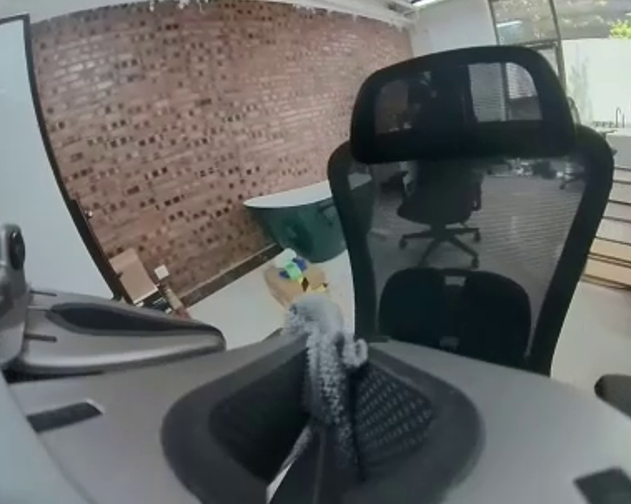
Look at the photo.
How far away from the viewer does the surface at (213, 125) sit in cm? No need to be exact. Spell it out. one hundred seventy-three centimetres
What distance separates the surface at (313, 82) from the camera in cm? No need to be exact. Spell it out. two hundred sixteen centimetres
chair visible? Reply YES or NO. YES
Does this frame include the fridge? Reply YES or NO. NO
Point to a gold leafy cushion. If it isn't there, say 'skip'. skip
